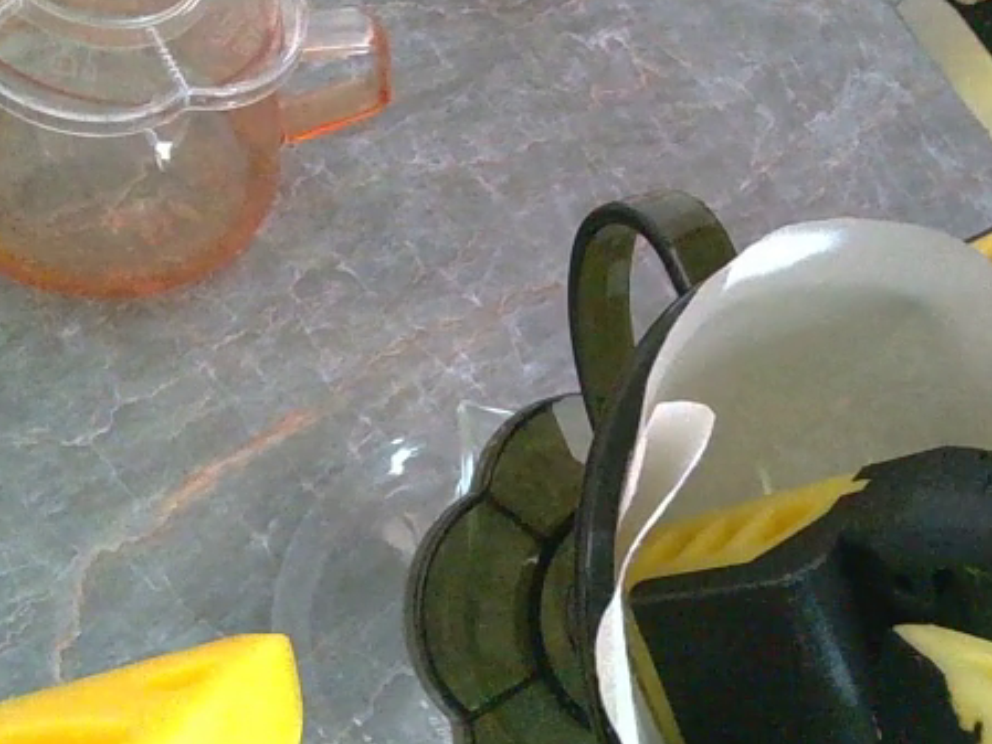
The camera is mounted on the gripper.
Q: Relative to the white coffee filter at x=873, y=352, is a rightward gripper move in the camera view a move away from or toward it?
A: toward
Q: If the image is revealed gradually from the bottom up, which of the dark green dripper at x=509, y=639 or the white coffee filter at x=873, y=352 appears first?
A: the dark green dripper
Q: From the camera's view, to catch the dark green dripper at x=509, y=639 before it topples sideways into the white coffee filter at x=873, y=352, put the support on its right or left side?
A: right
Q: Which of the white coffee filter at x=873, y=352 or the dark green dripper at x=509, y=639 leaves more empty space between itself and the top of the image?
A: the dark green dripper
